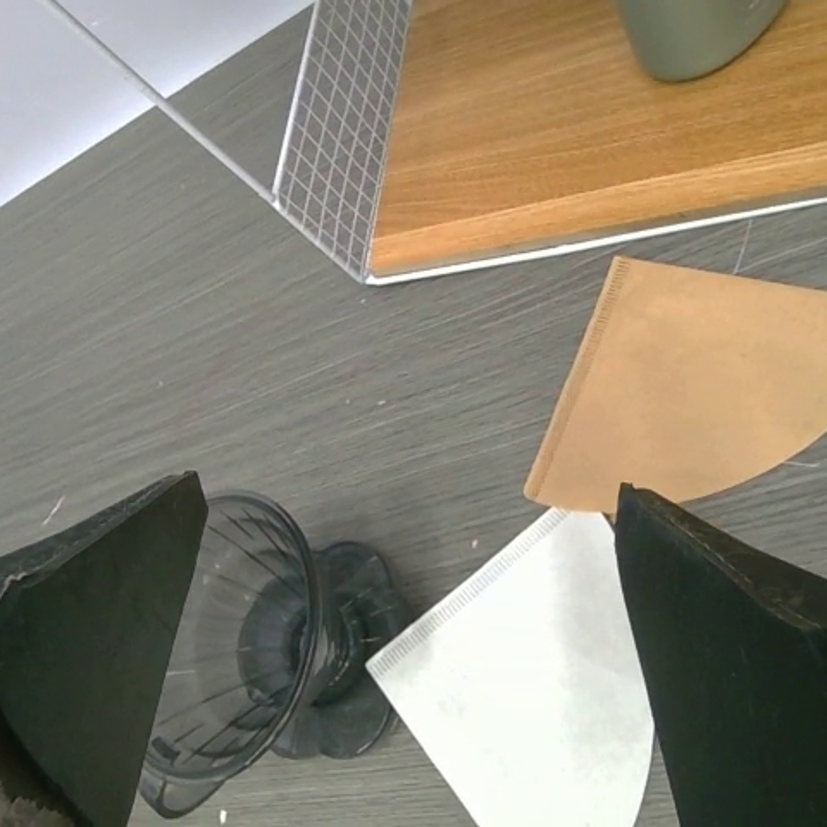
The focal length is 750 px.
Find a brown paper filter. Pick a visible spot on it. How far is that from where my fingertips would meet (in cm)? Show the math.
Where the fingertips would meet: at (403, 500), depth ≈ 14.9 cm
Brown paper filter: at (727, 362), depth ≈ 28.9 cm
Forward = object depth - fingertip depth = 28.9 - 14.9 = 14.0 cm
Right of the fingertips ≈ 12.3 cm
Down from the fingertips ≈ -3.7 cm
Straight-line distance = √(forward² + right² + down²) = √(14.0² + 12.3² + (-3.7)²) = 19.0 cm
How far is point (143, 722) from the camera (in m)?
0.122
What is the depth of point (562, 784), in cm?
26.8
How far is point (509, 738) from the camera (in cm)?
28.2
